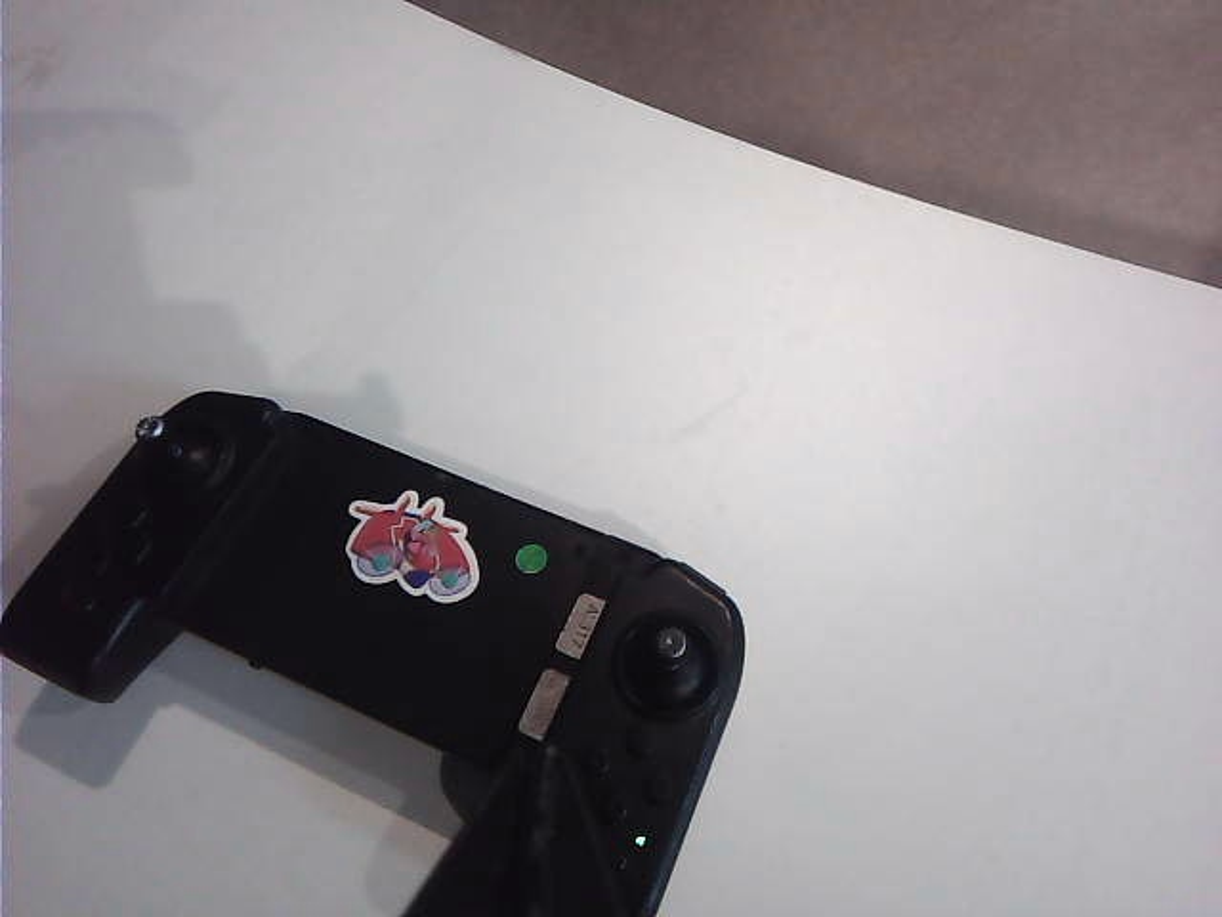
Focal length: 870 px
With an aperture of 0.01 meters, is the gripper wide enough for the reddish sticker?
no
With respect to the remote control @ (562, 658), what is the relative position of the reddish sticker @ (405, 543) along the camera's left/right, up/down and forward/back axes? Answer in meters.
left: 0.050 meters, up: 0.031 meters and forward: 0.020 meters
